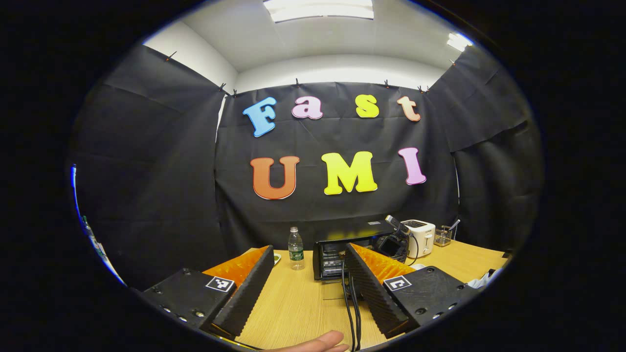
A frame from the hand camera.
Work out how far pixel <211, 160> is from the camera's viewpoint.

Approximately 82.3 centimeters

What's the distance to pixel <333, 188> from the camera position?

Approximately 89.6 centimeters

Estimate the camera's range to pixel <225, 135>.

Approximately 93.6 centimeters

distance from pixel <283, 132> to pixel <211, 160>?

Approximately 51.1 centimeters

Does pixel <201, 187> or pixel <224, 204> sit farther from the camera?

Pixel <224, 204>

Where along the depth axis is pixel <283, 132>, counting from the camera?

Approximately 96.5 centimeters

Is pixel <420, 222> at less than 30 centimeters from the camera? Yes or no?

No

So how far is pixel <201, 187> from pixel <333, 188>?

Approximately 77.5 centimeters

